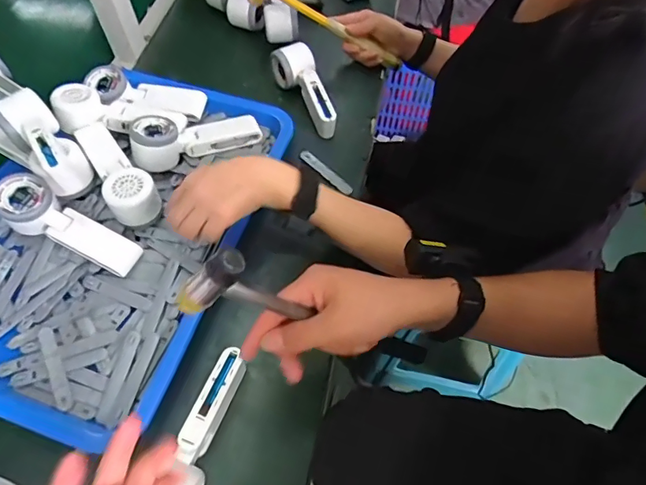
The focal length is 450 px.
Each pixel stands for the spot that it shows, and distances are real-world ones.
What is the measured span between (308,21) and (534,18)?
37.0 cm

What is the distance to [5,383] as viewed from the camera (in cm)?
46.9

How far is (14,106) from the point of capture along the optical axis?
519 millimetres

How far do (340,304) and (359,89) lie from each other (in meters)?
0.467

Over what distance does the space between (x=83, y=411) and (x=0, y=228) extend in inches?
10.59

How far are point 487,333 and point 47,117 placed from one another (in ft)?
1.782

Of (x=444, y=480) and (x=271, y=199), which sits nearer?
(x=444, y=480)

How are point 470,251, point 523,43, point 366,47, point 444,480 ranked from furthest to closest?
point 366,47 > point 523,43 > point 470,251 > point 444,480

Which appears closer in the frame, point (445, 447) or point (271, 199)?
point (445, 447)

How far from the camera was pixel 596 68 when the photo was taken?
0.419m

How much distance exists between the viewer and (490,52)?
1.821ft

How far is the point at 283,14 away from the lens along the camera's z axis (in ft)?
2.426

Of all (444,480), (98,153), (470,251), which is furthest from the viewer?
(98,153)

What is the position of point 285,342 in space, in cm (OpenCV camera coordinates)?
(-3.1, 8.1, 36.3)

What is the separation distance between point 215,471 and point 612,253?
1.598 metres

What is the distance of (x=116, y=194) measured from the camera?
52.3 cm

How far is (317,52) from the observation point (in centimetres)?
76.0

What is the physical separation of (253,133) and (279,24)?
0.261m

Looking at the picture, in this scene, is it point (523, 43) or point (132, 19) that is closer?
point (523, 43)

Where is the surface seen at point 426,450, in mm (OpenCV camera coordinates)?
(92, 184, 398)

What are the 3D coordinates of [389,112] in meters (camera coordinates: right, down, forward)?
(0.227, -0.441, 1.524)

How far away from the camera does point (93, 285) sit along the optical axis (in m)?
0.527

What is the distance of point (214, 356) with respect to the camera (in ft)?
1.642
